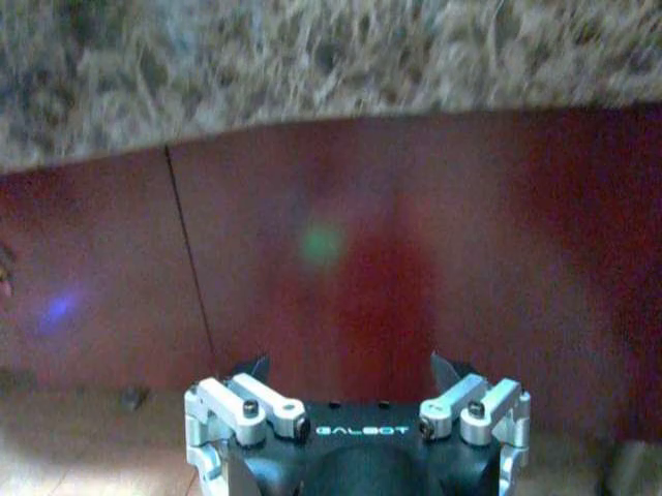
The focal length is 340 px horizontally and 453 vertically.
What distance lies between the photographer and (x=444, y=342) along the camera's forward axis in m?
0.488
